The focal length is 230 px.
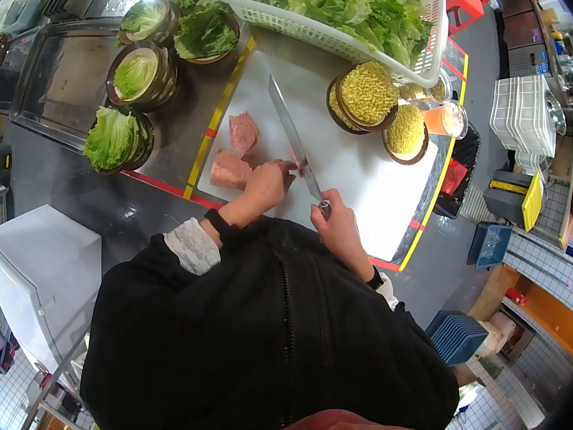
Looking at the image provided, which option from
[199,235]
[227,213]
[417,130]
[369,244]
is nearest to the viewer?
[199,235]

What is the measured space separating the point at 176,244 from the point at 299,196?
0.927 feet

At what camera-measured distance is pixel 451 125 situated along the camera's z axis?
16.60 inches

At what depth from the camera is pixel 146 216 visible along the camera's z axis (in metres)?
1.295

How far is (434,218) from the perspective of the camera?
63.26 inches

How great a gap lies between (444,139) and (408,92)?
190 mm

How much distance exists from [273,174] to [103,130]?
1.214ft

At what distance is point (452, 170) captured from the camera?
890 mm

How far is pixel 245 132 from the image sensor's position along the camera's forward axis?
40.5cm

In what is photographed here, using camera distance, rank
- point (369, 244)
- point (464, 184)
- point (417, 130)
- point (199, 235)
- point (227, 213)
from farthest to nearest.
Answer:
1. point (464, 184)
2. point (369, 244)
3. point (417, 130)
4. point (227, 213)
5. point (199, 235)

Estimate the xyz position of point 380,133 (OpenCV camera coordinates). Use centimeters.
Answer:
(22.8, -19.2, 50.1)

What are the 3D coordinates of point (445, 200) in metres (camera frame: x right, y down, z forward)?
(0.746, -0.056, 0.894)

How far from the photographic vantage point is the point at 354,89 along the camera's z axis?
369 millimetres

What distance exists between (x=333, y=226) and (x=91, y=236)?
154.9cm

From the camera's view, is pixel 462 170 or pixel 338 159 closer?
pixel 338 159

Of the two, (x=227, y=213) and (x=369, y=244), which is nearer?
(x=227, y=213)

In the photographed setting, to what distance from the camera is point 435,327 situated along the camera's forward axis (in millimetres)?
1733

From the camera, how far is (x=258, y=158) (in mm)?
483

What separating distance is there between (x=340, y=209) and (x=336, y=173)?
180mm

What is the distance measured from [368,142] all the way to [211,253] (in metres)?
0.417

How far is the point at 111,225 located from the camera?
1180mm

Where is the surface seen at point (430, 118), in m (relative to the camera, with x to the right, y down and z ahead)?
(0.378, -0.241, 0.477)
